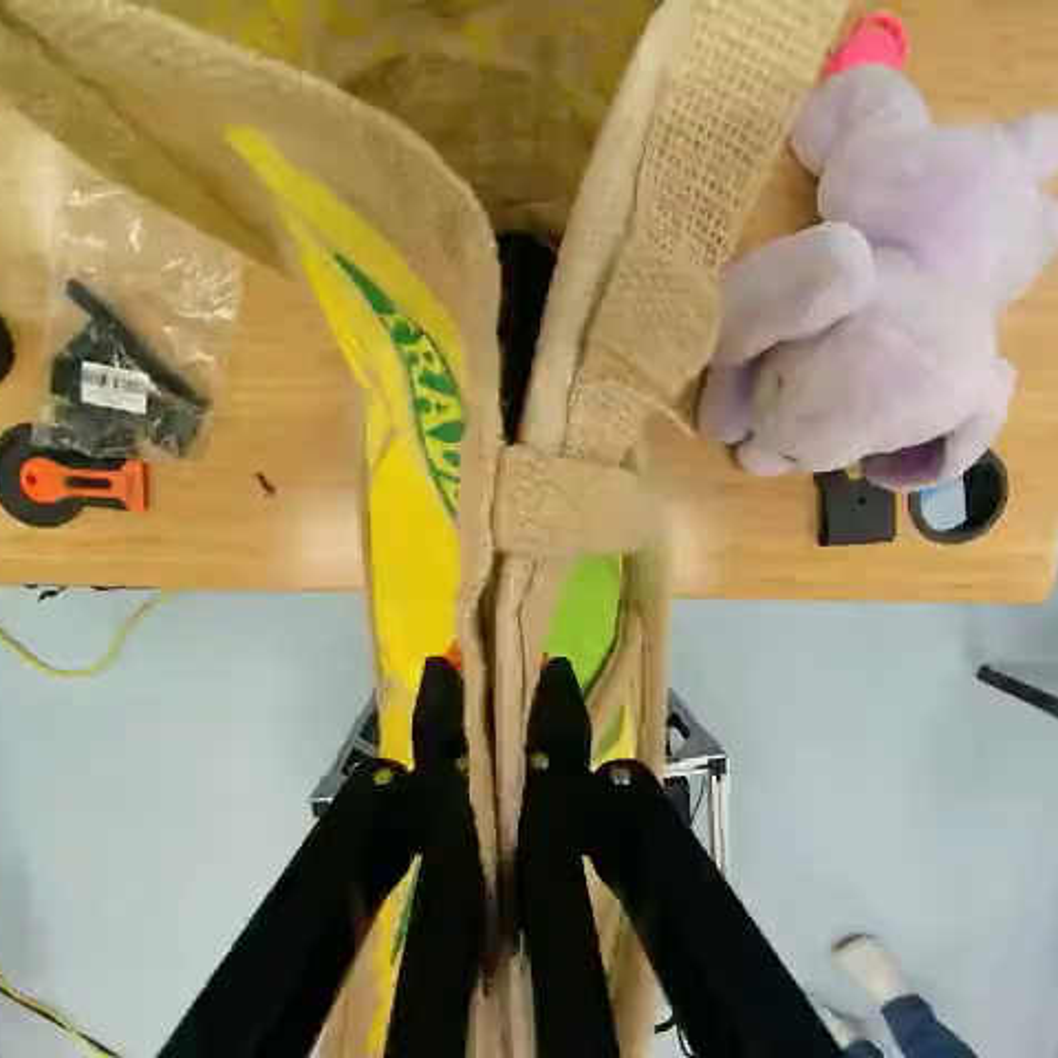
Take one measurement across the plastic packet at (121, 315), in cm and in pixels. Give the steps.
Physical size ≈ 15.7 cm
Edges: (50, 309), (232, 326)
Size in pixels = √((232 − 50)² + (326 − 309)²) = 183 px
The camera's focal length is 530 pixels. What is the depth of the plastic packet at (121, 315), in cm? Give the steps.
Depth = focal length × physical size ÷ size in pixels = 530 × 15.7 ÷ 183 = 45.5 cm
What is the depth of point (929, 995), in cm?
140.9
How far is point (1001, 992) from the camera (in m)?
1.421
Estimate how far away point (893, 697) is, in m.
1.277
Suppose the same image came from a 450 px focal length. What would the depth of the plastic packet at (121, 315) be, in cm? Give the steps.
Depth = focal length × physical size ÷ size in pixels = 450 × 15.7 ÷ 183 = 38.6 cm
